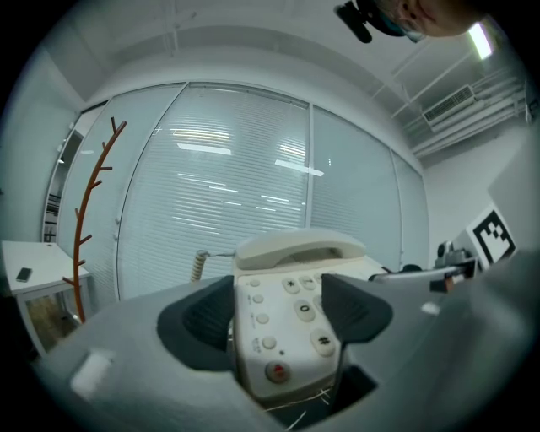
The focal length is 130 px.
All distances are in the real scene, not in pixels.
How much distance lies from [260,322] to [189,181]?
23.85 inches

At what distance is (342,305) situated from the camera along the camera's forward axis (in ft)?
0.201

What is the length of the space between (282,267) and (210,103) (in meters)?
0.922

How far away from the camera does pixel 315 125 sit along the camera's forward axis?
704mm

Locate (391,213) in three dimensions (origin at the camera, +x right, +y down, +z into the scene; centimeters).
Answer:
(98.0, -0.7, 82.4)

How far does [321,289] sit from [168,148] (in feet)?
2.639

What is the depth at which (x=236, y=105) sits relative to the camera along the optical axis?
0.593 meters

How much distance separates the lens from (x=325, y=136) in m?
0.711

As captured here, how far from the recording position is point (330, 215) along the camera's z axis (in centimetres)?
65.4

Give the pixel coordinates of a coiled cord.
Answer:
(200, 264)

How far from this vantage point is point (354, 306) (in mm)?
52

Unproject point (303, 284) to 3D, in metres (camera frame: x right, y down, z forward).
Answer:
(0.026, 0.060, 0.099)

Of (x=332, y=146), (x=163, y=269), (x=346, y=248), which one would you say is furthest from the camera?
(x=332, y=146)

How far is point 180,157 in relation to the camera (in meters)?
0.502

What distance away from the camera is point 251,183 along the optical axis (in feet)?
1.857

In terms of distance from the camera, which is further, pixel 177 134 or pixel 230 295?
pixel 177 134

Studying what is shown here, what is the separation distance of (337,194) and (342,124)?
612 millimetres

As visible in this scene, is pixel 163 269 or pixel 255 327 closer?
pixel 255 327
